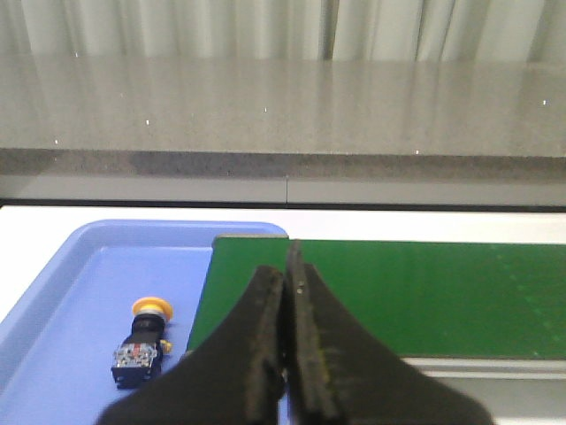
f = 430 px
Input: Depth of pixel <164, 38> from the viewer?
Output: about 1183 mm
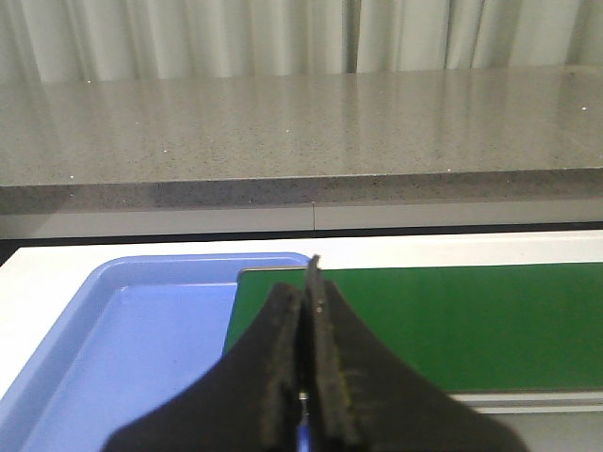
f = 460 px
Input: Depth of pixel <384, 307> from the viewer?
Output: about 408 mm
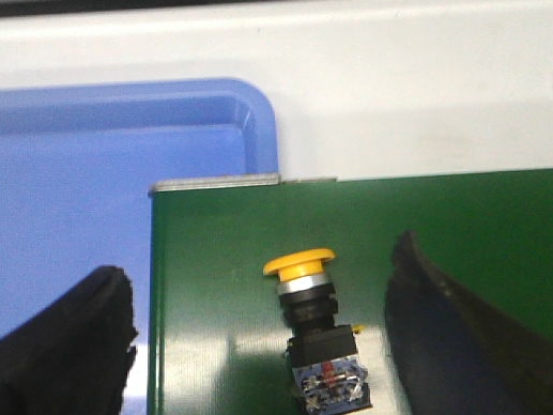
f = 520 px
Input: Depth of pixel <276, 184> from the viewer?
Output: about 306 mm
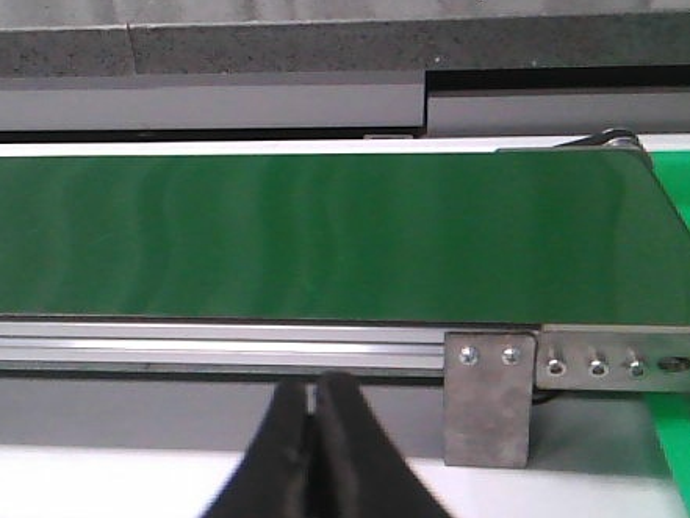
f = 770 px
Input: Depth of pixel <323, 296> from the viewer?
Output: about 311 mm
